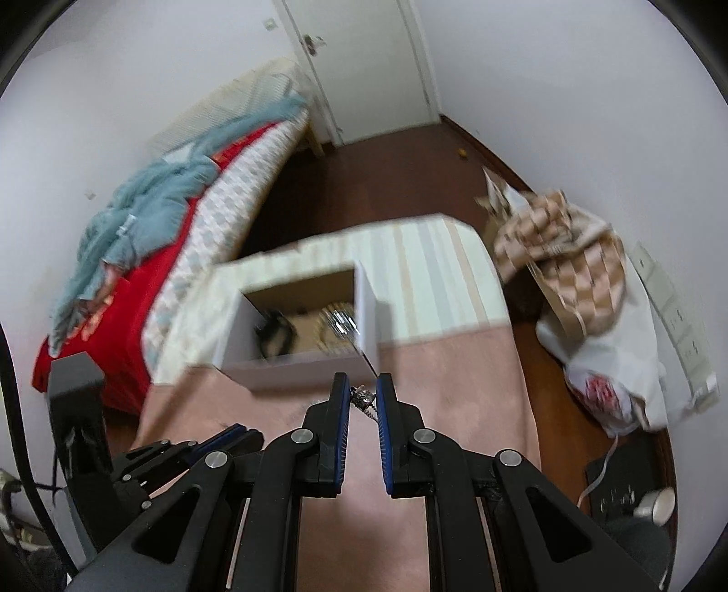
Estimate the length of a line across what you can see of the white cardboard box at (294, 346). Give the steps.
True size ≈ 13.4 cm
Opposite edges: (291, 281), (297, 387)
Size in pixels = √((297 − 291)² + (387 − 281)²) = 106 px
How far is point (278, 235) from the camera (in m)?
1.413
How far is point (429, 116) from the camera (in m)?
1.876
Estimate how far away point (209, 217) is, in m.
0.707
